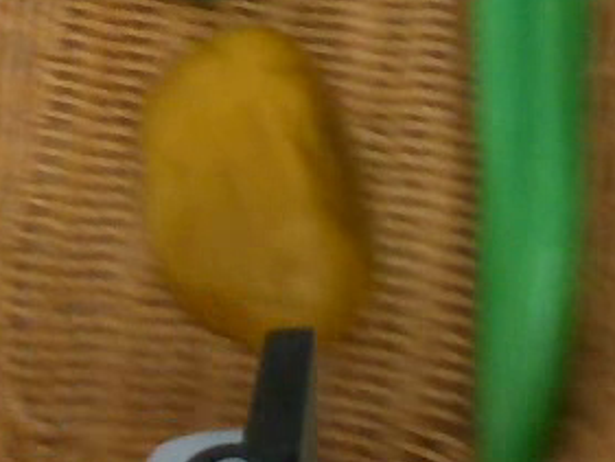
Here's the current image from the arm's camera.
> Depth of the potato @ (252, 189) from the viewer? Report lengths in cm. Roughly is fine. Format: JSON
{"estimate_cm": 33}
> At which pixel can you see the long green vegetable, and how far away, in cm? Format: JSON
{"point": [530, 82], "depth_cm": 34}
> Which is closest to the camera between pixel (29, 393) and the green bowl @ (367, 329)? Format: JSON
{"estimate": null}
> What's the z-distance of pixel (395, 185) from the camera? Report lengths in cm. Roughly is fine. Format: JSON
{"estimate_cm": 37}
